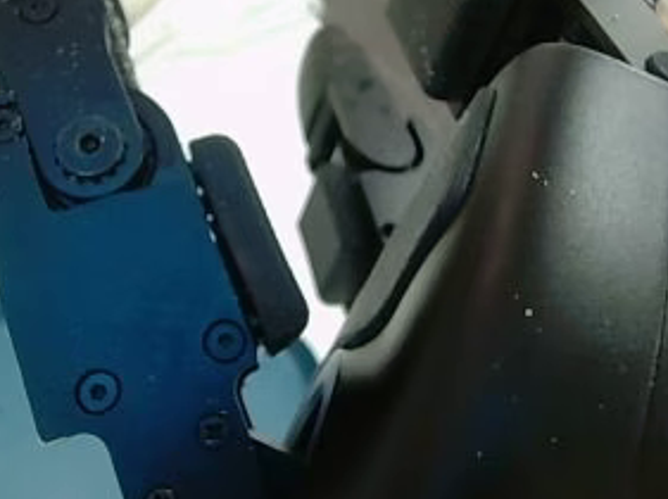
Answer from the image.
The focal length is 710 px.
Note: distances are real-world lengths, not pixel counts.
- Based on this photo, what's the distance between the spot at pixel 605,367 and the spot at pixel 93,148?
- Roughly 5.2 centimeters in a straight line.
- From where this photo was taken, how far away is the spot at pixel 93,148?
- Estimated at 7.2 centimeters.
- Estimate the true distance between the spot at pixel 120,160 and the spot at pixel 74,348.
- 1.9 centimeters
